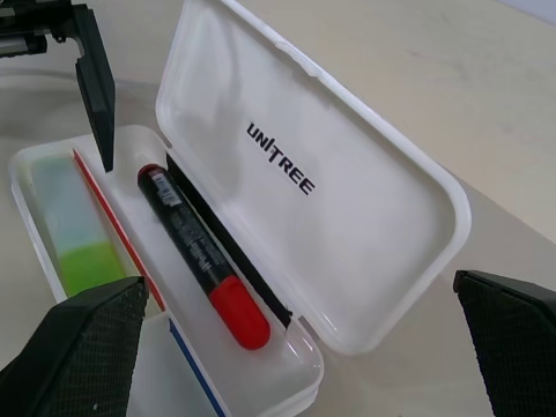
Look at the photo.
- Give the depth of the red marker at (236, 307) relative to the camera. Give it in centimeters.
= 20.3
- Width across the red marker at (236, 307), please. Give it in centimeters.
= 1.7
